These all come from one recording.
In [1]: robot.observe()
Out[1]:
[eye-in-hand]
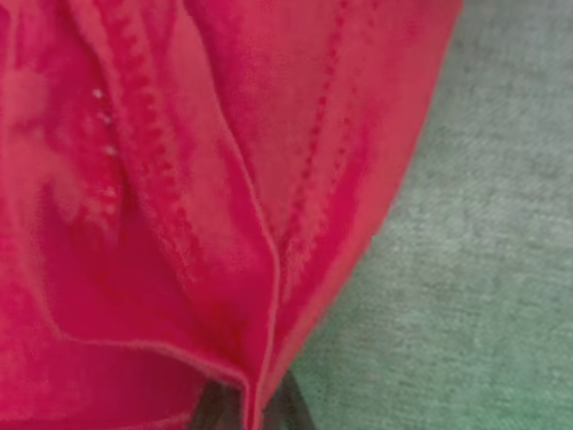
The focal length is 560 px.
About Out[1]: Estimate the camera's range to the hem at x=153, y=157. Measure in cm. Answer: 8.8
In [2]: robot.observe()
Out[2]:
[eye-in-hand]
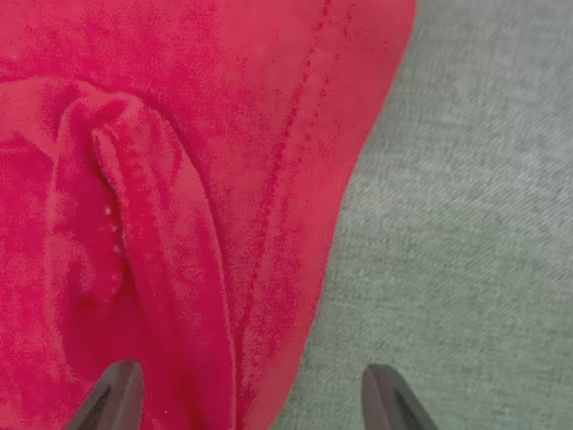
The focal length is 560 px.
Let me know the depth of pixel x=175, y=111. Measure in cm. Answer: 12.8
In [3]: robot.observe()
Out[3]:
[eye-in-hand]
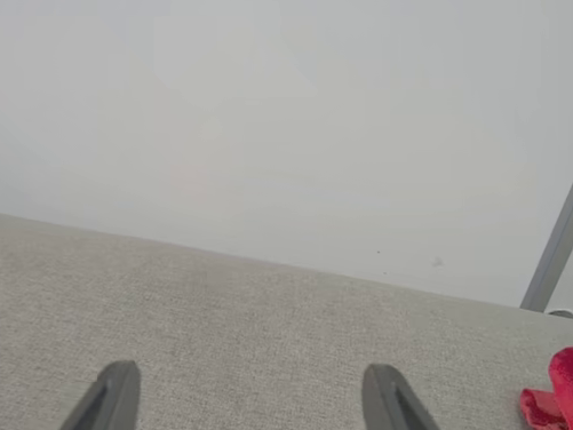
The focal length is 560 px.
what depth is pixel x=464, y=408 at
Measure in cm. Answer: 28.9
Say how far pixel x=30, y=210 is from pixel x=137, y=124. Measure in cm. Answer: 16.2
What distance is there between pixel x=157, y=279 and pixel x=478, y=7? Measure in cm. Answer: 38.4
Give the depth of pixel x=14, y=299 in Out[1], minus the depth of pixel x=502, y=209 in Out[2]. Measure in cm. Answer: -3.9
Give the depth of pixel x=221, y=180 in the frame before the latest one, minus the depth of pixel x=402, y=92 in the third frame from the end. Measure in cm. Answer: 3.5
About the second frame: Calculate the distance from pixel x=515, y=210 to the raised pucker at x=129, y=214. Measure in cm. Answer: 8.4
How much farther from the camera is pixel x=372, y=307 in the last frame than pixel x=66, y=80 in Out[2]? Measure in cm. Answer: 25.4
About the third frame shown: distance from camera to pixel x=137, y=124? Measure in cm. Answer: 58.4
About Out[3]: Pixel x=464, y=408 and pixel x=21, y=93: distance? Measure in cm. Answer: 51.3
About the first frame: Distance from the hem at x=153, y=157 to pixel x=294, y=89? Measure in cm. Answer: 2.5
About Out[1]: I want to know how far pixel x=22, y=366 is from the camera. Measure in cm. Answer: 9.0
